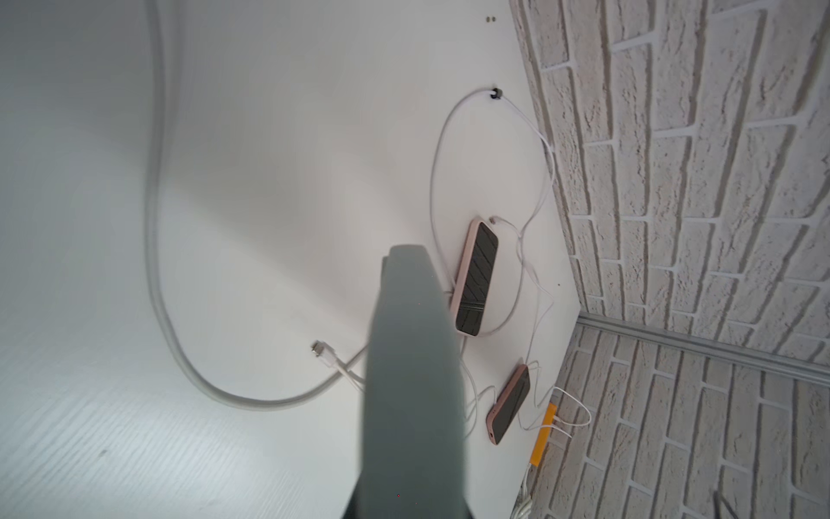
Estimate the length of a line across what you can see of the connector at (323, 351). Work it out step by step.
Real size ~ 3.1 cm
Opposite edges: (314, 342), (337, 364)
Size in the image = sqrt((337 - 314)**2 + (364 - 342)**2) = 32 px
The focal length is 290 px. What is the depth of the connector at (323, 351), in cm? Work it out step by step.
Depth = focal length * real size / size in the image = 290 * 3.1 / 32 = 28.1 cm
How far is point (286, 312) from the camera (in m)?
0.242
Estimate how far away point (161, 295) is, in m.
0.184
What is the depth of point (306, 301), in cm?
25.3
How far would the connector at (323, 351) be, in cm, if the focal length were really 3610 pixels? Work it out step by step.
Depth = focal length * real size / size in the image = 3610 * 3.1 / 32 = 349.7 cm
